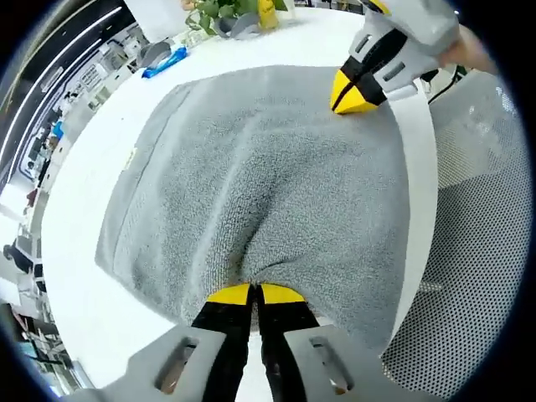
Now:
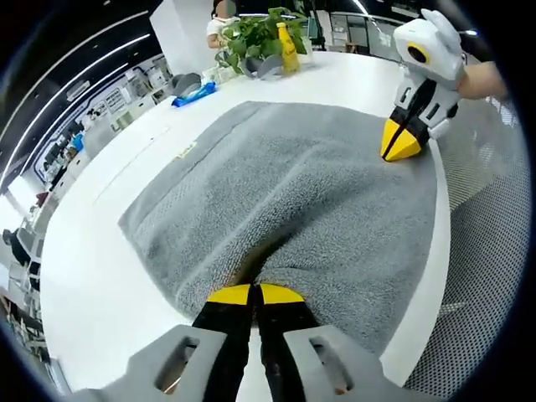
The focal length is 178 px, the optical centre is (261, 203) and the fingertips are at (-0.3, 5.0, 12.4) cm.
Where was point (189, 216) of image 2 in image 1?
[155, 231]
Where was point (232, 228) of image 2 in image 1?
[200, 231]
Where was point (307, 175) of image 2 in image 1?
[260, 156]
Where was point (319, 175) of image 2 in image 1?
[272, 153]
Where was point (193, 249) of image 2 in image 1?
[172, 265]
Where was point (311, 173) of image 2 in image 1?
[263, 153]
